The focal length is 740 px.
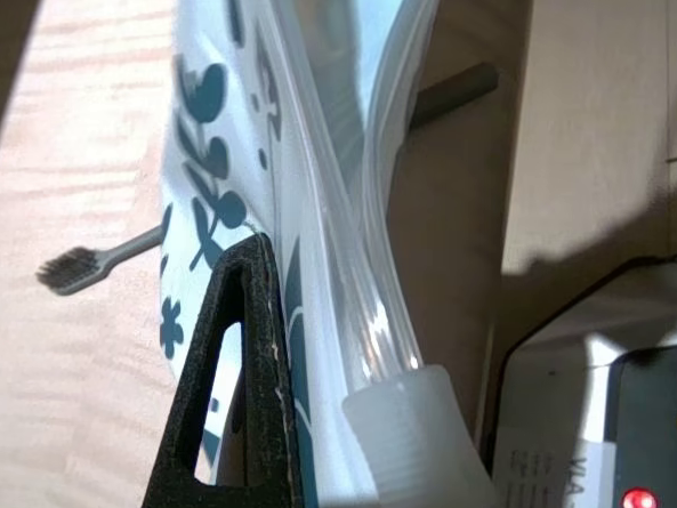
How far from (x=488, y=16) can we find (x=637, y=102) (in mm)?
874

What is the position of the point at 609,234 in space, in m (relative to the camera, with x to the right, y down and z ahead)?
(0.342, -0.023, 1.033)

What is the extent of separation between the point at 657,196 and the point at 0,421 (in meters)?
0.95

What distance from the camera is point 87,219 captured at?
29.0 cm

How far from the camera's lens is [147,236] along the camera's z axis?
280 millimetres

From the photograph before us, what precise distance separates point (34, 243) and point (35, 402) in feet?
0.22

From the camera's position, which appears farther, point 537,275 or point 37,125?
point 537,275

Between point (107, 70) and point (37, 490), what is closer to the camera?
point (37, 490)

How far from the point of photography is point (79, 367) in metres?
0.27

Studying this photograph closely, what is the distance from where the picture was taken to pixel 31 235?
29.4 cm

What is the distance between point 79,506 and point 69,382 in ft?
0.15

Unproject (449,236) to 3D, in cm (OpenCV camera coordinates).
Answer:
(3.6, -0.6, 26.1)

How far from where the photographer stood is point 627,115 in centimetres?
108.4

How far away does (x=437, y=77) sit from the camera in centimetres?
28.2

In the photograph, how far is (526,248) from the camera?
1.05 metres

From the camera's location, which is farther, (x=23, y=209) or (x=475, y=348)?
(x=23, y=209)

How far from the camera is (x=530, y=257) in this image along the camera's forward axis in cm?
104.0
